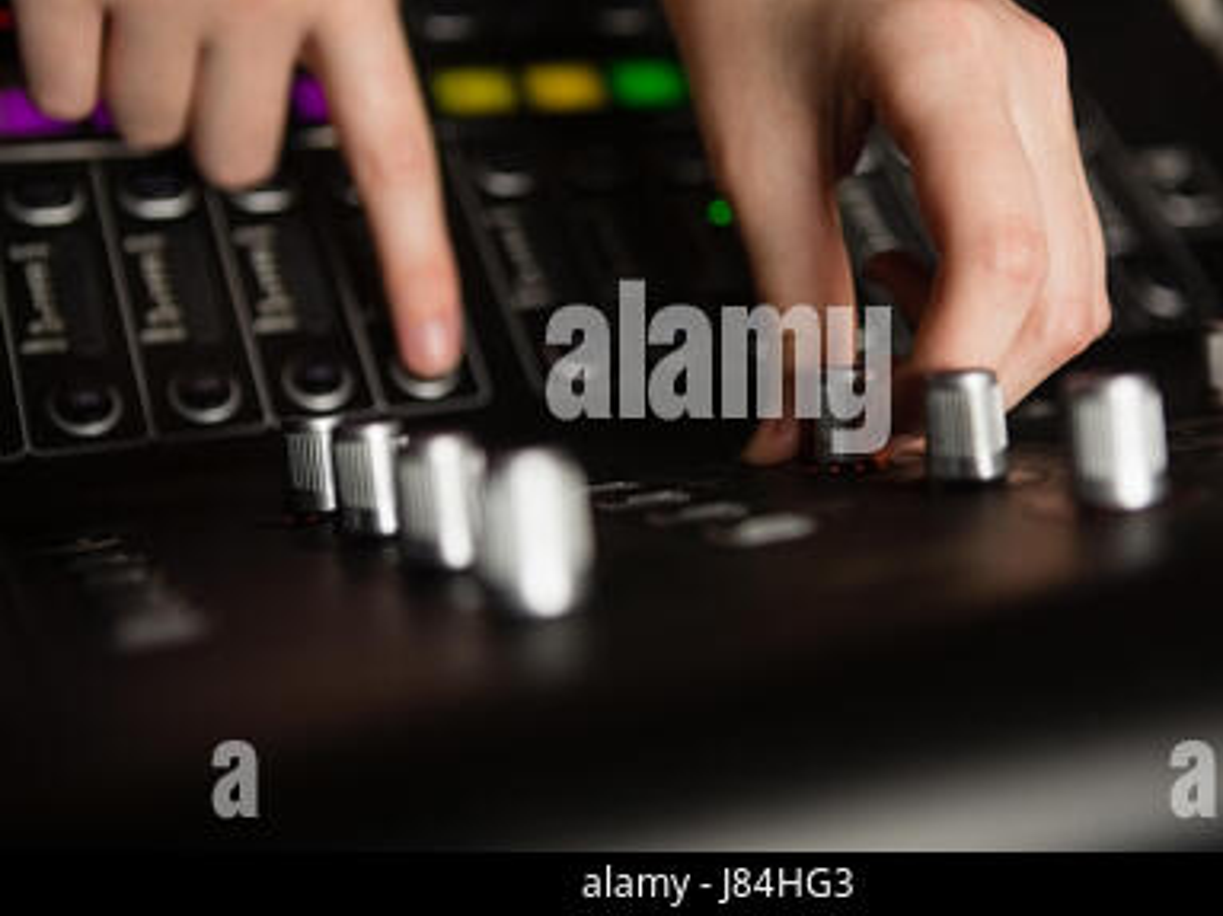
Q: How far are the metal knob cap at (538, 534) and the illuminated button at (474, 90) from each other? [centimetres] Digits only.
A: 19.4
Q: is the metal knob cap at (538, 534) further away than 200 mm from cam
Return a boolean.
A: true
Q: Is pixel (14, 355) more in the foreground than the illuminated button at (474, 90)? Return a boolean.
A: true
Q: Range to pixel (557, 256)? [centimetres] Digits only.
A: 40.3
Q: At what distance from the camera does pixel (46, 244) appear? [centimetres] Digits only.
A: 37.6
